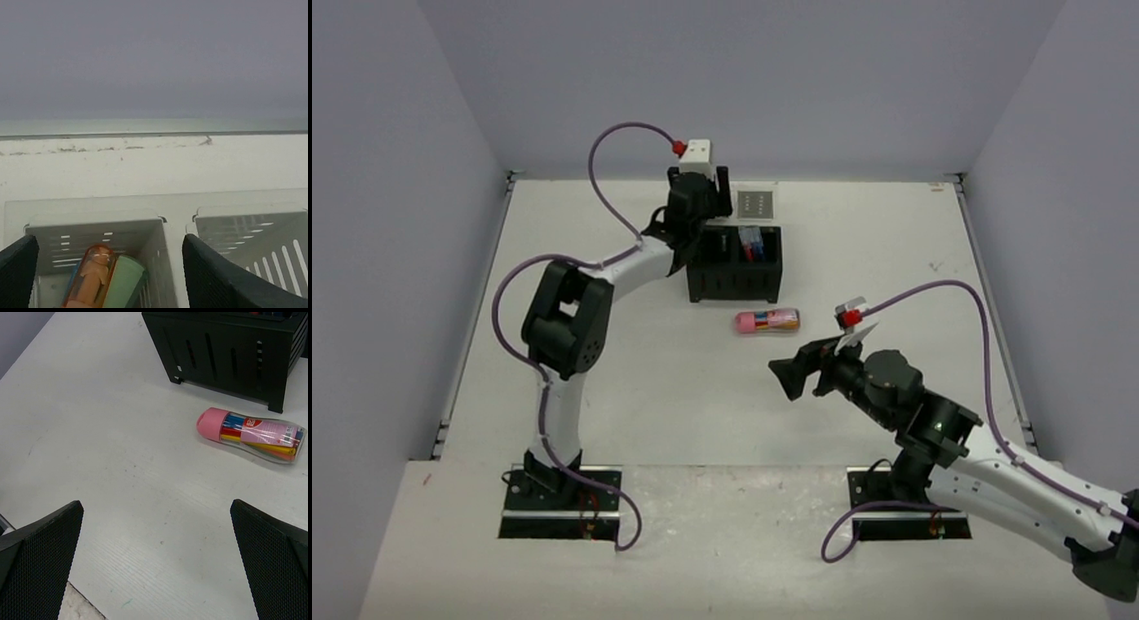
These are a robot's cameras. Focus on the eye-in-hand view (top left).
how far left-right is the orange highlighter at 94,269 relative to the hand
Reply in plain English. 11 mm to the left to line up with the orange highlighter at 94,269.
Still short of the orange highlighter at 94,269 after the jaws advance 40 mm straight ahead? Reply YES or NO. NO
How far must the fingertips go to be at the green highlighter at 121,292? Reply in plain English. Looks like 71 mm.
